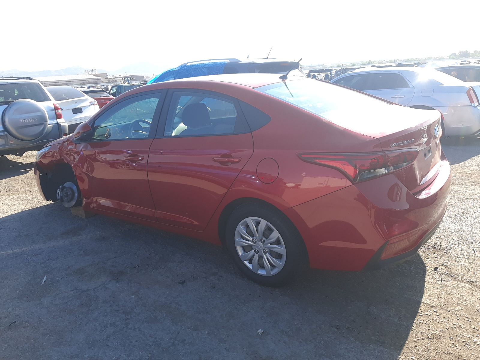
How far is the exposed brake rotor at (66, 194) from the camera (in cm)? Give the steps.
Opposite edges: (68, 181), (68, 207)
Real size ~ 28.4 cm
Size in pixels = 207 - 181 = 26 px
Focal length ~ 360 px
Depth = focal length * real size / size in pixels = 360 * 28.4 / 26 = 393.2 cm
